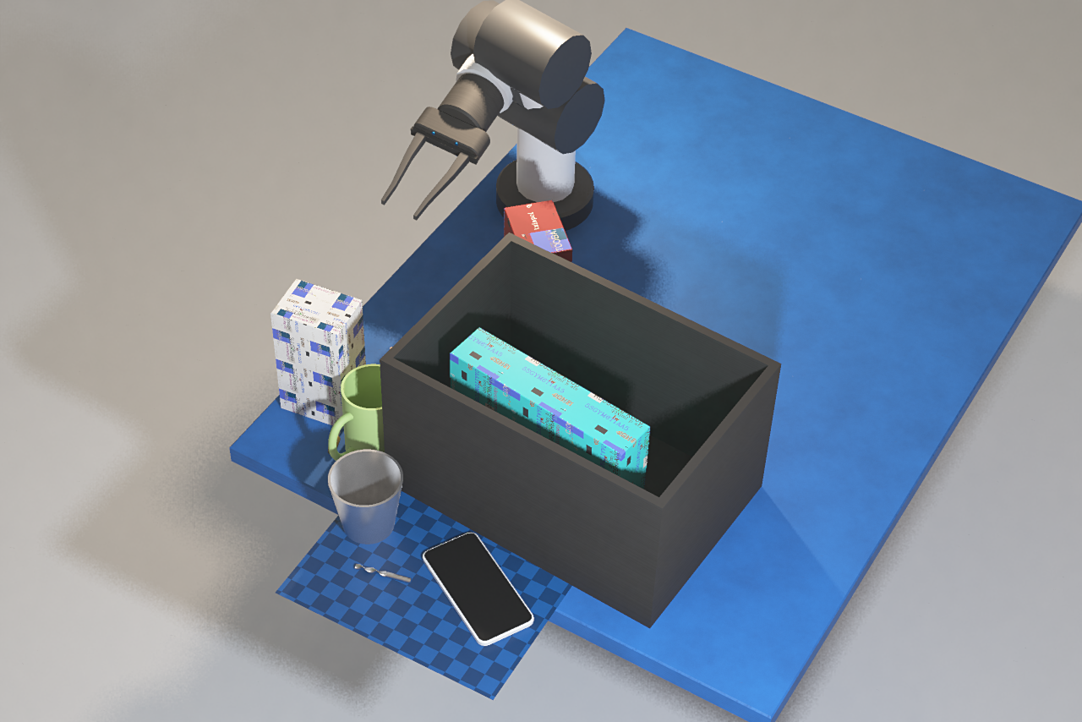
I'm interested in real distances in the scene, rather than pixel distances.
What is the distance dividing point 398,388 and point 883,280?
76.2cm

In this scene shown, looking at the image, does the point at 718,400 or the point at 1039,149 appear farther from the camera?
the point at 1039,149

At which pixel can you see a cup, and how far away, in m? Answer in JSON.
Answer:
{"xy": [366, 494], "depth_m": 2.399}

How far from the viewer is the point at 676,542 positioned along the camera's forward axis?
223.7cm

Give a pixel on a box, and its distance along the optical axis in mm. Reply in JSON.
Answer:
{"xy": [316, 348], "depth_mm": 2403}

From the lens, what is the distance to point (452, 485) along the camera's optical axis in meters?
2.353

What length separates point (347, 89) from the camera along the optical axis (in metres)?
3.955

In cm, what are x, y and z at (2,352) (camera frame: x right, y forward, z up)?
(-93.1, 344.8, 1.5)

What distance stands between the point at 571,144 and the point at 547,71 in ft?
0.540

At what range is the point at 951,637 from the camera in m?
3.078

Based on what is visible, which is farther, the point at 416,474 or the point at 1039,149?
the point at 1039,149

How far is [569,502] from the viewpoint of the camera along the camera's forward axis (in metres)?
2.233

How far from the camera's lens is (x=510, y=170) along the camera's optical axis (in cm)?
278.3

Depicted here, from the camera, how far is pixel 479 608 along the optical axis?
2.301m

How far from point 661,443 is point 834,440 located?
21.9 centimetres

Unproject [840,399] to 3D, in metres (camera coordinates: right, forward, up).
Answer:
(0.383, 2.548, -0.049)

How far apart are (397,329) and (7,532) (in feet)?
3.036

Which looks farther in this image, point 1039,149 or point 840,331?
point 1039,149

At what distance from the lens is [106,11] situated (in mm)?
4111
